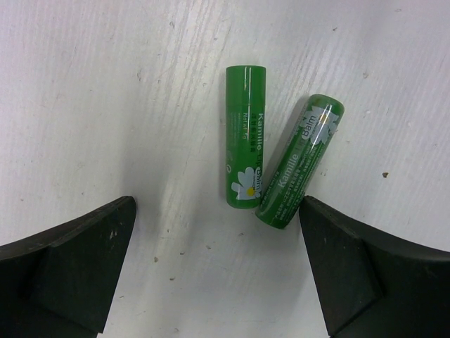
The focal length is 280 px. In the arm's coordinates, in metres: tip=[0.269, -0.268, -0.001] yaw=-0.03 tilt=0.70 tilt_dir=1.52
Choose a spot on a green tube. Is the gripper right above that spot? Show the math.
Green tube: pixel (316, 126)
Spot straight below the gripper: (216, 201)
Gap right in the image ≈ 0.048 m
Gap up in the image ≈ 0.041 m
Image right, in the arm's axes = (cos(yaw), sin(yaw)) = (cos(-0.03), sin(-0.03)) = (1.000, -0.030)
Image up, in the arm's axes = (-sin(yaw), cos(yaw)) = (0.030, 1.000)
Move = gap right × image right + gap up × image up = 0.048 × (1.000, -0.030) + 0.041 × (0.030, 1.000) = (0.049, 0.040) m
Target = tip + move = (0.269, -0.268) + (0.049, 0.040) = (0.318, -0.228) m
Length of the move = √(0.049² + 0.040²) = 0.063 m
Lined up (within 0.02 m)? 0.063 ≥ 0.02, so no
